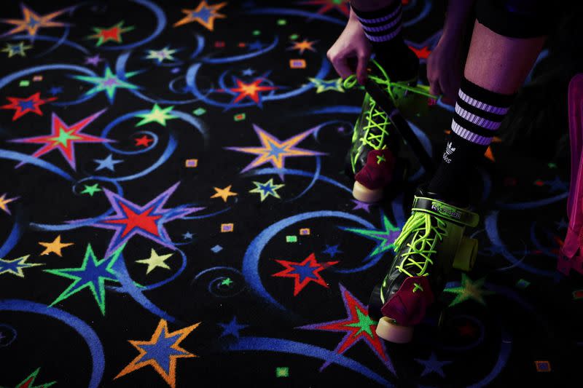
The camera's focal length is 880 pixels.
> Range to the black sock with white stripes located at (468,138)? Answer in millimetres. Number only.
1217
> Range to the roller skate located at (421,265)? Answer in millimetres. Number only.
1236
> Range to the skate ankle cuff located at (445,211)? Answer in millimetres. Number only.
1248
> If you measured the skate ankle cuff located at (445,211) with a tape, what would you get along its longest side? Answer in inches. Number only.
3.8
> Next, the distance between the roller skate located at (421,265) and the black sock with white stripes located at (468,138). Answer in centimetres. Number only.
18.8
